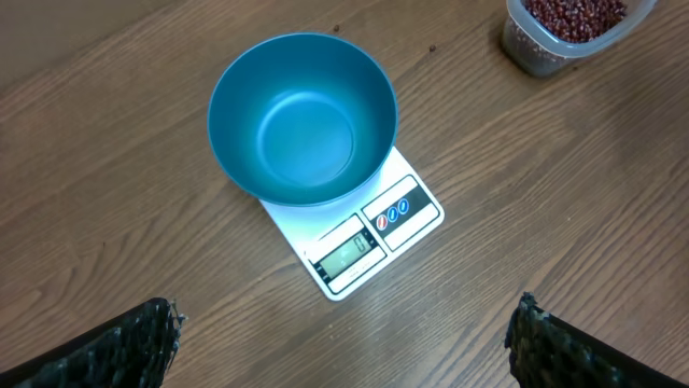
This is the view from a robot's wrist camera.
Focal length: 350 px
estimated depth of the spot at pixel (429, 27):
0.454 meters.
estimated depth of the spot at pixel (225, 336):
0.352 meters.
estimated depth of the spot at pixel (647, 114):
0.423 meters.
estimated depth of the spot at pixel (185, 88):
0.428 meters.
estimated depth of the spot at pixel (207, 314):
0.358 meters.
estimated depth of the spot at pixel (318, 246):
0.357 meters.
